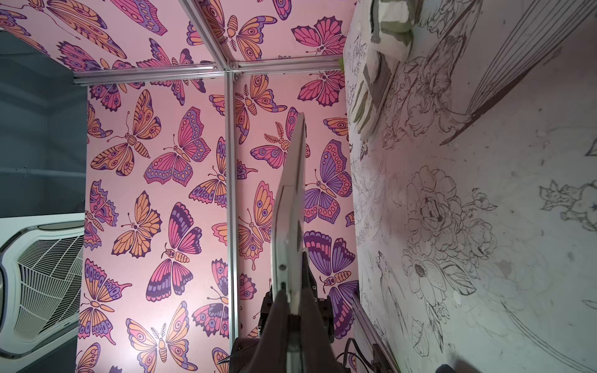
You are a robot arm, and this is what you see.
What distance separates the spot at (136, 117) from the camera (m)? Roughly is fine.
0.76 meters.
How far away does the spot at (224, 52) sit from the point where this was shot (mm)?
688 millimeters.
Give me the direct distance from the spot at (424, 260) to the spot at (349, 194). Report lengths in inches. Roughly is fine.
18 inches.
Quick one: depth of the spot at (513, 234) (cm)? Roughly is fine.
15 centimeters.
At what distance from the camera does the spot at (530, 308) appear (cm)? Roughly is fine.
15 centimeters.
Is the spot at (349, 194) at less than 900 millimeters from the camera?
Yes.
